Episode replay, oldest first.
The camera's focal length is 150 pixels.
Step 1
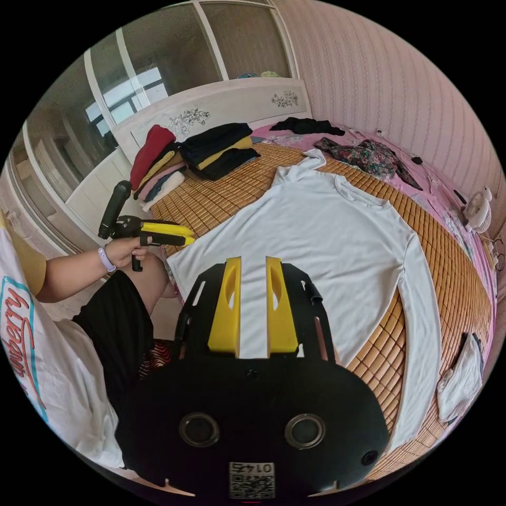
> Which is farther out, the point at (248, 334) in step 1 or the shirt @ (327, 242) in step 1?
shirt @ (327, 242) in step 1
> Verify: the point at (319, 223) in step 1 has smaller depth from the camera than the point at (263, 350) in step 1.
No.
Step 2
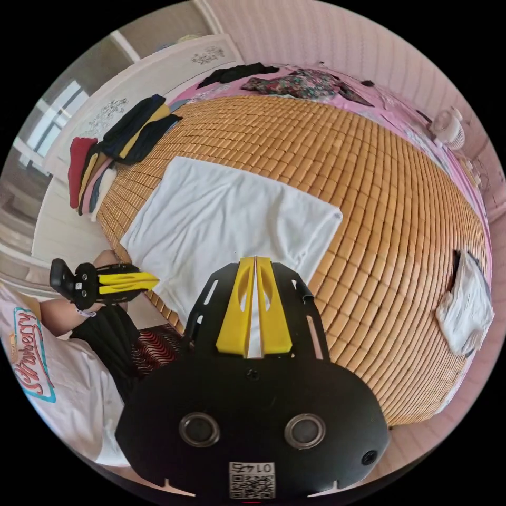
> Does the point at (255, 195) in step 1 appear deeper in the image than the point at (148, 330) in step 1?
Yes.
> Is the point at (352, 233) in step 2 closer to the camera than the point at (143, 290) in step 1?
Yes.
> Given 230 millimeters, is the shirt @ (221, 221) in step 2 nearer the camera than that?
No.
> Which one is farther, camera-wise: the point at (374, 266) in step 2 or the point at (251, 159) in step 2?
point at (251, 159) in step 2
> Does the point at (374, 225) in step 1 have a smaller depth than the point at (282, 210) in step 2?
No.
